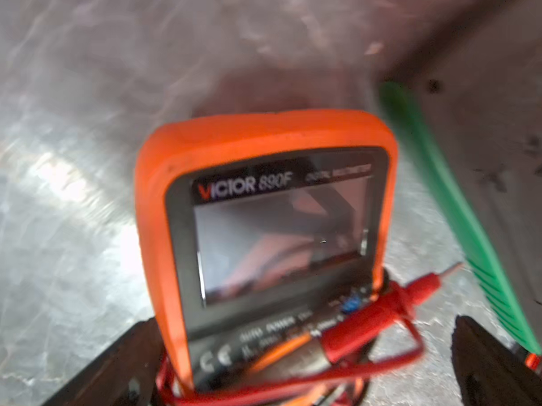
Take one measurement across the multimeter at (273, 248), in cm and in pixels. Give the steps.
Physical size: about 7.7 cm
Opposite edges: (142, 258), (384, 241)
Apparent size = sqrt((384 - 142)^2 + (258 - 241)^2) = 243 px
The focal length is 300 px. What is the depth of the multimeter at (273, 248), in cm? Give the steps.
Distance = focal length * physical size / apparent size = 300 * 7.7 / 243 = 9.5 cm
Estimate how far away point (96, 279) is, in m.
0.127
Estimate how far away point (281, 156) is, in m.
0.087
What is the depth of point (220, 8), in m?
0.112
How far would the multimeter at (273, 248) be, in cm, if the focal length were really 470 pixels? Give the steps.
Distance = focal length * physical size / apparent size = 470 * 7.7 / 243 = 14.9 cm
